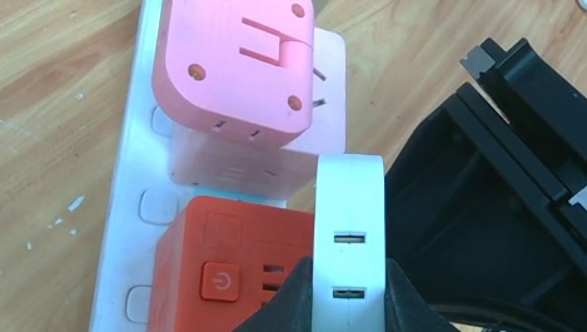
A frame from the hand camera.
Prompt: Which has more distance from the camera: the surface at (x=74, y=283) or the surface at (x=563, y=1)?
Response: The surface at (x=563, y=1).

Prompt: Which is at less depth: the surface at (x=51, y=316) or the surface at (x=301, y=234)?
Response: The surface at (x=301, y=234).

Prompt: How much distance separates the camera from the surface at (x=108, y=280)?
Response: 9 in.

Prompt: how far away is the surface at (x=513, y=166) from the camera in this shot
Response: 5 in.

Prompt: What's the camera depth reading for the surface at (x=571, y=67)?
Response: 18 in.

Prompt: Estimate the distance that separates the surface at (x=513, y=166) and the surface at (x=74, y=283).
Response: 8 in.

Prompt: Could you work out the distance between the surface at (x=51, y=316) and the surface at (x=563, y=1)?
Response: 19 in.

